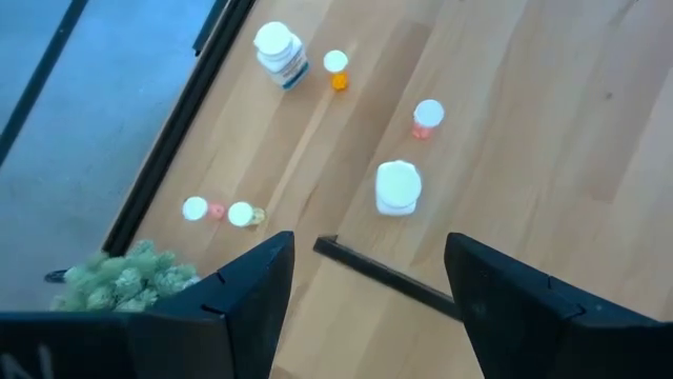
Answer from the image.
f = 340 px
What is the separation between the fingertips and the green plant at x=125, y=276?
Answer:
Around 29.9 cm, I'd say.
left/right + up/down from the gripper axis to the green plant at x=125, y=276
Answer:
You'd move 21.0 cm left and 12.5 cm down.
